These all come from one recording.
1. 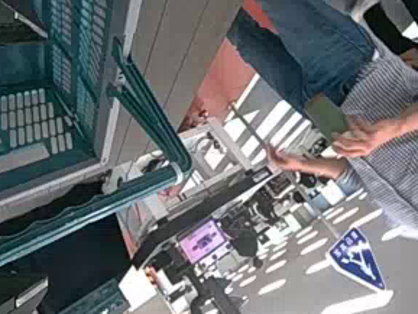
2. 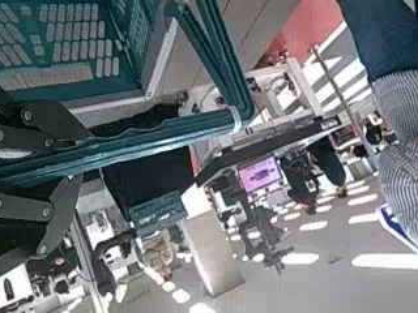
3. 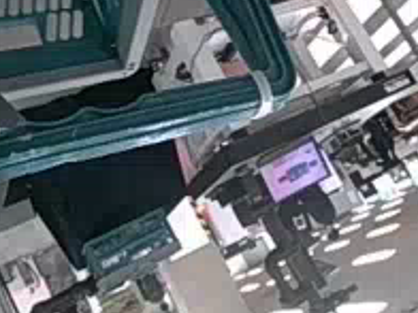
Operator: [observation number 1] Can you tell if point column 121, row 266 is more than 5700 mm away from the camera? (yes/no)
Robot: No
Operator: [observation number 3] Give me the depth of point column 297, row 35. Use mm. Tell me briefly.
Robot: Maybe 2672 mm.
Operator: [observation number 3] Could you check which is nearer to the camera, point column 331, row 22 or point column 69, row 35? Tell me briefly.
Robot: Point column 69, row 35 is closer.
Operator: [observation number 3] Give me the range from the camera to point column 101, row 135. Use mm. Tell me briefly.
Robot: Estimated at 133 mm.
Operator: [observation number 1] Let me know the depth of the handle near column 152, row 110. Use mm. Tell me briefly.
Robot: Approximately 257 mm.
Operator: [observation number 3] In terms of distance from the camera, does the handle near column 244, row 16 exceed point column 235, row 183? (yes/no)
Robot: No
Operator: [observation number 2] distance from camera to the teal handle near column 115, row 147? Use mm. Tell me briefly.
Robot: Close to 126 mm.
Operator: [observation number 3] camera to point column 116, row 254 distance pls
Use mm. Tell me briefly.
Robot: The camera is 2330 mm from point column 116, row 254.
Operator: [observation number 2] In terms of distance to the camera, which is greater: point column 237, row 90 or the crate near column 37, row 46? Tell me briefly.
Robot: The crate near column 37, row 46 is more distant.
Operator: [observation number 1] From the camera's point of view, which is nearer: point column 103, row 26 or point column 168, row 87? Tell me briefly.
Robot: It looks like point column 103, row 26 is nearer.
